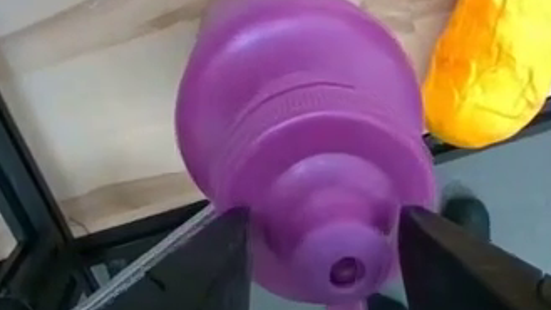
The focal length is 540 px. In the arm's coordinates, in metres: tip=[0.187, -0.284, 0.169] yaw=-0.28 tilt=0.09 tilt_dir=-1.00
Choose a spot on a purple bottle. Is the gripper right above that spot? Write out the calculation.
Purple bottle: at (300, 134)
Going straight down, the gripper lands at: (329, 225)
Offset right in the picture: about -0.006 m
Offset up in the picture: about 0.018 m
Picture right, in the arm's axes = (cos(yaw), sin(yaw)) = (cos(-0.28), sin(-0.28)) = (0.961, -0.276)
Picture up, in the arm's axes = (-sin(yaw), cos(yaw)) = (0.276, 0.961)
Move = offset right * picture right + offset up * picture up = -0.006 * (0.961, -0.276) + 0.018 * (0.276, 0.961) = (-0.001, 0.019) m
Target = tip + move = (0.187, -0.284) + (-0.001, 0.019) = (0.186, -0.265) m
Length of the move = sqrt((-0.001)^2 + 0.019^2) = 0.019 m
Lined up (within 0.02 m)? 0.019 < 0.02, so yes
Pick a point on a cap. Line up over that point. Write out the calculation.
Cap: at (317, 235)
Going straight down, the gripper lands at: (329, 225)
Offset right in the picture: about -0.004 m
Offset up in the picture: about 0.004 m
Picture right, in the arm's axes = (cos(yaw), sin(yaw)) = (cos(-0.28), sin(-0.28)) = (0.961, -0.276)
Picture up, in the arm's axes = (-sin(yaw), cos(yaw)) = (0.276, 0.961)
Move = offset right * picture right + offset up * picture up = -0.004 * (0.961, -0.276) + 0.004 * (0.276, 0.961) = (-0.003, 0.005) m
Target = tip + move = (0.187, -0.284) + (-0.003, 0.005) = (0.184, -0.279) m
Length of the move = sqrt((-0.003)^2 + 0.005^2) = 0.006 m
Already lined up (within 0.02 m)? 0.006 < 0.02, so yes
